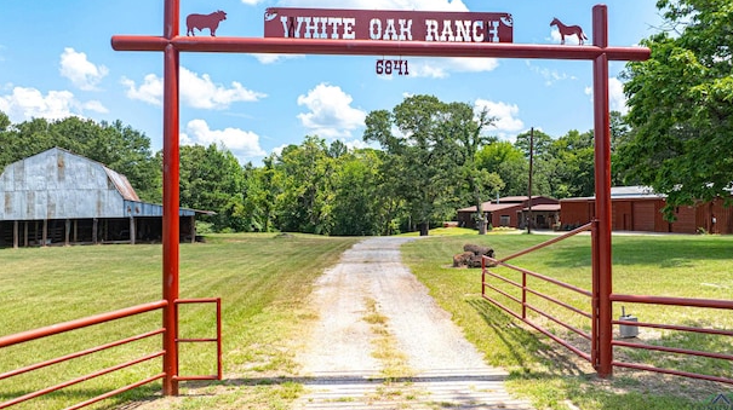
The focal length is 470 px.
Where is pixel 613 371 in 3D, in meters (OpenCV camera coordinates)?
(2.89, 1.95, 5.52)

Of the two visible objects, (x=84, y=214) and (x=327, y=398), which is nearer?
(x=327, y=398)

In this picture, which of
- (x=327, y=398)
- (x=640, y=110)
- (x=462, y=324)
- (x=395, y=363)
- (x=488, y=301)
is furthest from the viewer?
(x=640, y=110)

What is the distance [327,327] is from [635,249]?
17.2m

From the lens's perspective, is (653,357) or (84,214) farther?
(84,214)

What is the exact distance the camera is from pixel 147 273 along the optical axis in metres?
16.2

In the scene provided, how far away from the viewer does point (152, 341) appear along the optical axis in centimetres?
741

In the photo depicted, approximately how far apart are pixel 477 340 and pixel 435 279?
6293 mm

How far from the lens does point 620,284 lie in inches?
461

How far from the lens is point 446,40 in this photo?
5342 millimetres

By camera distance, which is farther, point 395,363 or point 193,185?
point 193,185

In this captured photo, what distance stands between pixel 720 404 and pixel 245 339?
590 centimetres

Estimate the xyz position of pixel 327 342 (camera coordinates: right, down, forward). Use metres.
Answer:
(-0.57, 2.04, 6.95)

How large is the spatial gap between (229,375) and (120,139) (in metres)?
71.2

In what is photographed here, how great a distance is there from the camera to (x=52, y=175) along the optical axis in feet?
105

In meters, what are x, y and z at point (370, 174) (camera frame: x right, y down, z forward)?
(0.39, -3.24, 49.94)

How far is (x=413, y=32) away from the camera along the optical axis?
530cm

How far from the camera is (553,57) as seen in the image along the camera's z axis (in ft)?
17.6

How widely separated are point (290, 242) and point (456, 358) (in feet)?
92.1

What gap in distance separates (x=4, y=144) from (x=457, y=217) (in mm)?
51432

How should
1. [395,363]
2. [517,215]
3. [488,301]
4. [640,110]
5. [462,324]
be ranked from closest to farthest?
[395,363] < [462,324] < [488,301] < [640,110] < [517,215]

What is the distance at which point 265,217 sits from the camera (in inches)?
2409

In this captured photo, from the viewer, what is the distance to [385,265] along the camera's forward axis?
17436 mm
